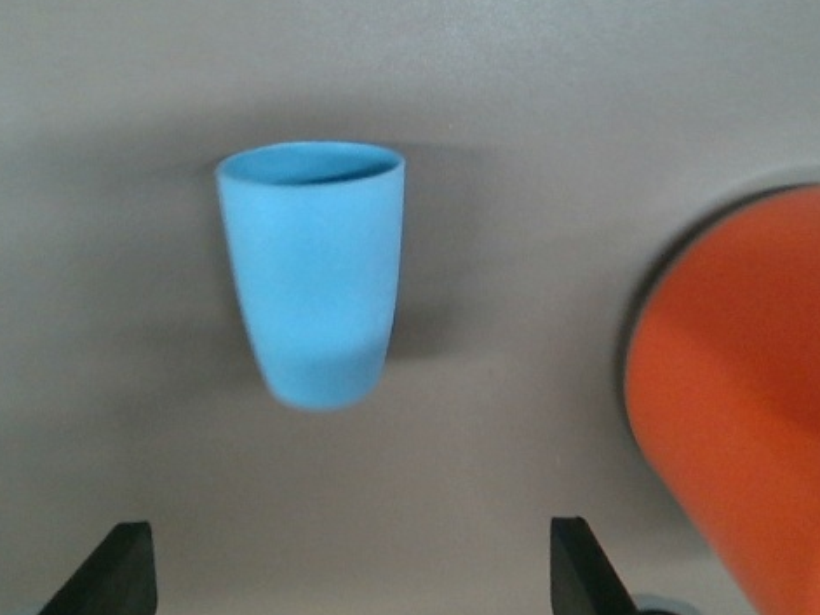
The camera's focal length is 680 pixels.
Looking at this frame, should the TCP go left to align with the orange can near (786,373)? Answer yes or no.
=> No
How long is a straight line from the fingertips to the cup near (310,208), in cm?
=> About 13.3cm
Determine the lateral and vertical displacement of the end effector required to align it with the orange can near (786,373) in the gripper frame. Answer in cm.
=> Right 14.1cm, up 2.3cm
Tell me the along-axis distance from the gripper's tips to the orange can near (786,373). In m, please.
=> About 0.062m
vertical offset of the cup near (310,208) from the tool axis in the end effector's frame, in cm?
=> Up 7.8cm
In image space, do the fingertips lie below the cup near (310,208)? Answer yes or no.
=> Yes
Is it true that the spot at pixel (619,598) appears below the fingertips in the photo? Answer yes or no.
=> Yes
